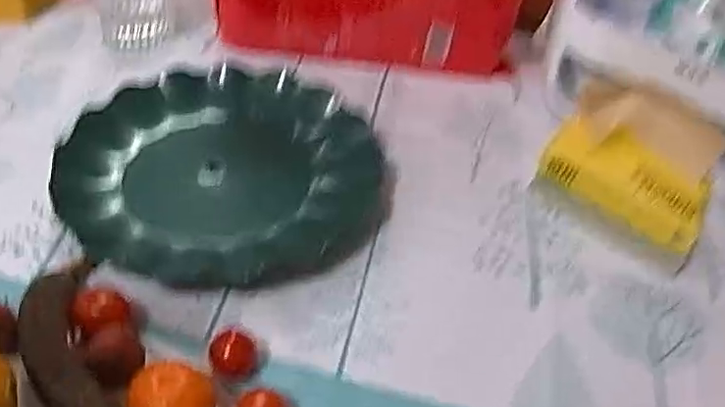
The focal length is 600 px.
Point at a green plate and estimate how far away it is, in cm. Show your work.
Pixel: (201, 179)
Endpoints: (51, 176), (385, 176)
Size in the image = 385 - 51 = 334 px
True size ≈ 23.9 cm
Distance = focal length × true size / size in the image = 600 × 23.9 / 334 = 42.9 cm
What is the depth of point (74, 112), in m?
0.49
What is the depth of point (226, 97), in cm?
48.5
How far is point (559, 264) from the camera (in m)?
0.40
